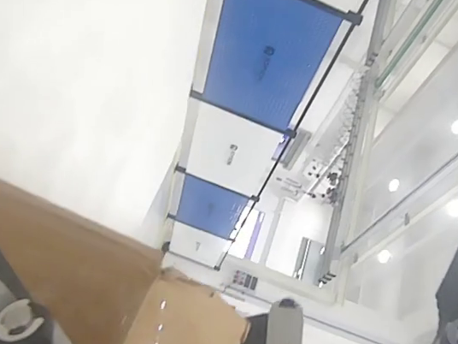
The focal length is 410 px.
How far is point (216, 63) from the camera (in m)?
3.85
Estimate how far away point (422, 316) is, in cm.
620.8
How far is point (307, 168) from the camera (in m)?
7.18
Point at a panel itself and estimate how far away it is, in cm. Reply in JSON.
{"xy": [271, 44], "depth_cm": 352.5}
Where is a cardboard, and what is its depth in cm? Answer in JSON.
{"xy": [103, 286], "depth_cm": 14.3}
